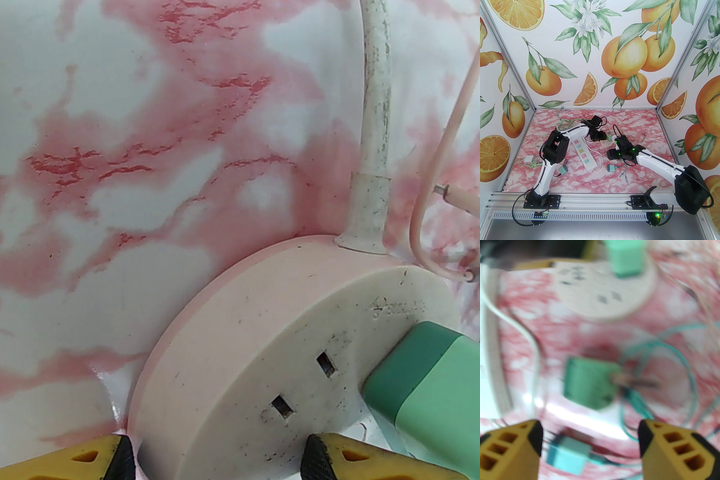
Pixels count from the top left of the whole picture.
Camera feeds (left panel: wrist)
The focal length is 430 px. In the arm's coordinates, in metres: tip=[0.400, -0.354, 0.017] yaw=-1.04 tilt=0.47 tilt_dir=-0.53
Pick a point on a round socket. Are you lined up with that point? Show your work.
Round socket: pixel (266, 361)
Where the gripper would land: (194, 439)
Offset right in the image ≈ 0.008 m
Offset up in the image ≈ 0.028 m
Image right, in the arm's axes = (cos(yaw), sin(yaw)) = (cos(-1.04), sin(-1.04)) = (0.506, -0.862)
Image up, in the arm's axes = (-sin(yaw), cos(yaw)) = (0.862, 0.506)
Move = offset right × image right + offset up × image up = 0.008 × (0.506, -0.862) + 0.028 × (0.862, 0.506) = (0.028, 0.007) m
New position = tip + move = (0.400, -0.354) + (0.028, 0.007) = (0.428, -0.347) m
Length of the move = √(0.028² + 0.007²) = 0.029 m
Lined up (within 0.02 m)? 0.029 ≥ 0.02, so no
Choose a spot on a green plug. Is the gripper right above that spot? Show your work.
Green plug: pixel (459, 404)
Where the gripper would land: (194, 439)
Offset right in the image ≈ 0.041 m
Offset up in the image ≈ 0.018 m
Image right, in the arm's axes = (cos(yaw), sin(yaw)) = (cos(-1.04), sin(-1.04)) = (0.506, -0.862)
Image up, in the arm's axes = (-sin(yaw), cos(yaw)) = (0.862, 0.506)
Move = offset right × image right + offset up × image up = 0.041 × (0.506, -0.862) + 0.018 × (0.862, 0.506) = (0.036, -0.026) m
New position = tip + move = (0.400, -0.354) + (0.036, -0.026) = (0.436, -0.380) m
Length of the move = √(0.036² + (-0.026)²) = 0.044 m
Lined up (within 0.02 m)? 0.044 ≥ 0.02, so no
